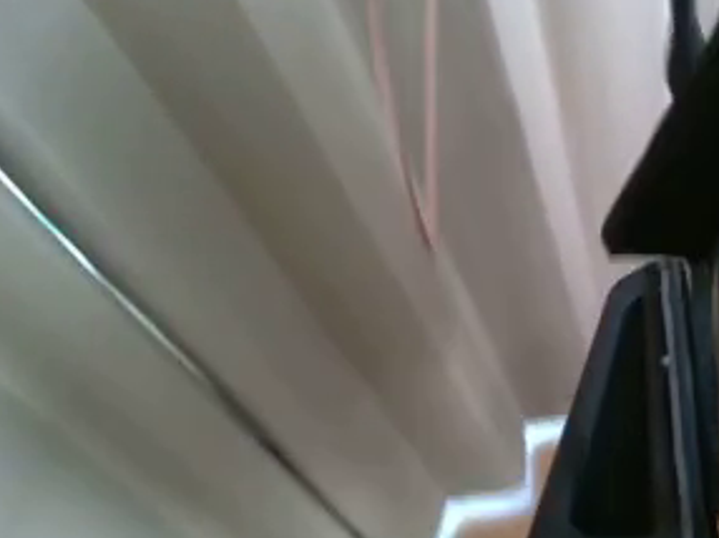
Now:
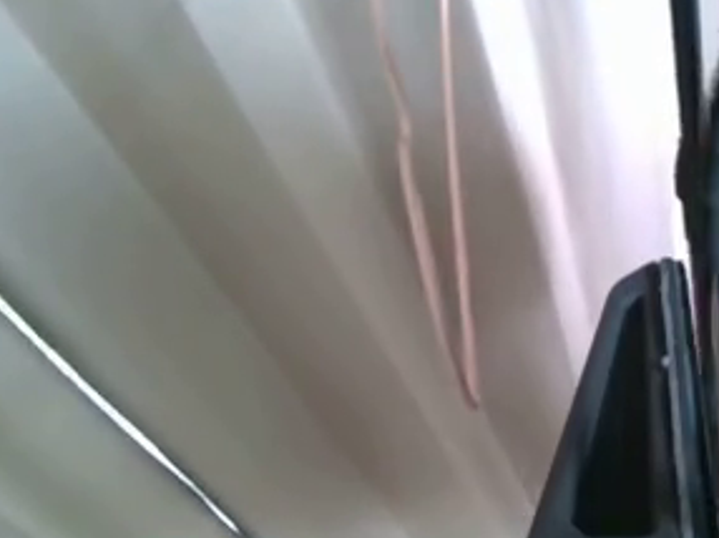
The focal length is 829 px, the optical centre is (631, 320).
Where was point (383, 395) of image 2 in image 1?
[381, 293]
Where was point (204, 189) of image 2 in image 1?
[203, 75]
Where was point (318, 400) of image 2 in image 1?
[318, 297]
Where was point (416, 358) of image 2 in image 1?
[413, 257]
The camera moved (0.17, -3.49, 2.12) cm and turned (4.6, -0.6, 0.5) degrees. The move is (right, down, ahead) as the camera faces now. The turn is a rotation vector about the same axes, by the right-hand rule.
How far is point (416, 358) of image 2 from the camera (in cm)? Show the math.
Same point in image 1: (413, 257)
Lens distortion: small
With the camera's turn undone = (413, 257) rotated by (-4.6, 0.6, -0.5) degrees = (423, 326)
Shift in y = 326 - 358 = -32 px
Pixels from centre = 326 - 320 = 6 px
Depth = (focal length * move down - pixels from centre * move ahead) / shift = (829 * (-3.49) - 6 * 2.12) / (-32) = (-2893.21 - 12.72) / (-32) = -2905.93 / (-32) = 90.8 cm
